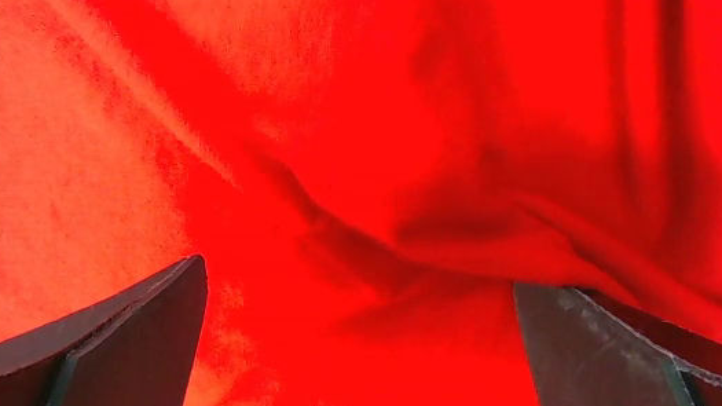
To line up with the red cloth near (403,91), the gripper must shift right.
